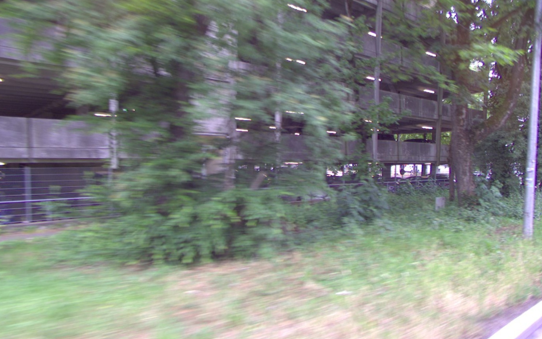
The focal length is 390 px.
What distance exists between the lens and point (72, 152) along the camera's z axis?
41.3 feet

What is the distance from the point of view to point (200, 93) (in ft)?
17.7

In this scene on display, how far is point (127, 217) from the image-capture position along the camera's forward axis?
5750 mm

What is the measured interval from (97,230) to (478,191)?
11.6 m

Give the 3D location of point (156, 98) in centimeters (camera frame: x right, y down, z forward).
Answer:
(-180, -106, 611)

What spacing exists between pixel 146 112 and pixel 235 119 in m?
2.18

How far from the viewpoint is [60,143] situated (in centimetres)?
1241

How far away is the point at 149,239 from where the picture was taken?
240 inches

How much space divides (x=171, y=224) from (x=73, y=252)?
4.33 metres

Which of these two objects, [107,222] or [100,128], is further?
[107,222]

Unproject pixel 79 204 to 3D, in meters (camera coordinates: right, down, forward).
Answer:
(-3.23, 0.57, 6.49)

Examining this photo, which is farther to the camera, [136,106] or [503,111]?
[503,111]

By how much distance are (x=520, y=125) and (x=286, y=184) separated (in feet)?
36.6

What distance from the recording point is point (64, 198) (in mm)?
6386

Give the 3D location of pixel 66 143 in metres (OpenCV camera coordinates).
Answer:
(-6.62, -0.80, 12.52)

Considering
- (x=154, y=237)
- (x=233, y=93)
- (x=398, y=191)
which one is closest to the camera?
(x=233, y=93)

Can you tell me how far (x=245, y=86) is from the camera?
5.18m

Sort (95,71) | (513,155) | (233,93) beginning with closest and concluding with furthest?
(95,71)
(233,93)
(513,155)

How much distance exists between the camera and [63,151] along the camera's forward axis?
490 inches

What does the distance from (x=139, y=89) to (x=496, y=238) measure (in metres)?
7.22

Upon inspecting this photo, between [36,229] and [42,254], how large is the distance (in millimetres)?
4143

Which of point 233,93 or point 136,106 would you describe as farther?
point 136,106

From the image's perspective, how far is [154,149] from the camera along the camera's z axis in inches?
236
